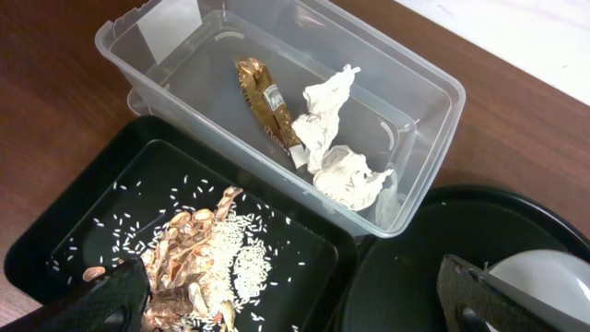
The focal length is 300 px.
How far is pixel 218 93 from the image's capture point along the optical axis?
0.373 metres

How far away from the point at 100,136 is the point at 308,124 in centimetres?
23.7

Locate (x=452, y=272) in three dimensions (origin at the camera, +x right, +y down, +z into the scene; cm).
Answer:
(4.6, 3.1, 8.8)

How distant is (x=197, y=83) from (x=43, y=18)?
8.62 inches

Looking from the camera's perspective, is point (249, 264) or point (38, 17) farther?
point (38, 17)

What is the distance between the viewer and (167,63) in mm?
357

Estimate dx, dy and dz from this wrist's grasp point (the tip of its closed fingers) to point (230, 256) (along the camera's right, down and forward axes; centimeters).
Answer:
(-6.6, 5.9, 21.3)

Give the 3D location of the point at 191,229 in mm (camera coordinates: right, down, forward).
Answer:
(-108, 65, 310)

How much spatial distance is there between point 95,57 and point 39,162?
0.145 meters

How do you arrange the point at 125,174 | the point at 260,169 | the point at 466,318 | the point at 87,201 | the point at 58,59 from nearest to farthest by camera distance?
the point at 466,318 → the point at 260,169 → the point at 87,201 → the point at 125,174 → the point at 58,59

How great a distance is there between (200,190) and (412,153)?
249mm

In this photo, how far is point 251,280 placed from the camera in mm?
305

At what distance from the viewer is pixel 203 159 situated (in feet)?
1.094

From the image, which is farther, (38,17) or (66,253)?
(38,17)

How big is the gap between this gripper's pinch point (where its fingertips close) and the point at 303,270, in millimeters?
234

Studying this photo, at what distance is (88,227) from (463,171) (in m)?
0.442

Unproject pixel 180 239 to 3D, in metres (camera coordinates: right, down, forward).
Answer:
(-0.117, 0.074, 0.303)

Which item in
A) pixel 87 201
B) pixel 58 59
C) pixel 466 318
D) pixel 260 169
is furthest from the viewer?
pixel 58 59

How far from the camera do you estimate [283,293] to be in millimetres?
306

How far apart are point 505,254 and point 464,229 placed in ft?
0.188

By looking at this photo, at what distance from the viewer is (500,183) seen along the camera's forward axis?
15.47 inches

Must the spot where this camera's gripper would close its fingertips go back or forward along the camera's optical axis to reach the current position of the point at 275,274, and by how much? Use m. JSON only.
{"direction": "forward", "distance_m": 0.216}

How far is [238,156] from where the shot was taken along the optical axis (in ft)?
0.935

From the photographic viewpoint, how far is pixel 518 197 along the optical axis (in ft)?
1.192

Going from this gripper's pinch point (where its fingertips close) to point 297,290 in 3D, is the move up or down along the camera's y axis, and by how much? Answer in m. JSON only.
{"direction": "down", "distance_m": 0.095}

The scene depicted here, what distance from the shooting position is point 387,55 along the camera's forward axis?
0.327 meters

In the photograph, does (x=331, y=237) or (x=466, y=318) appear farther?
(x=331, y=237)
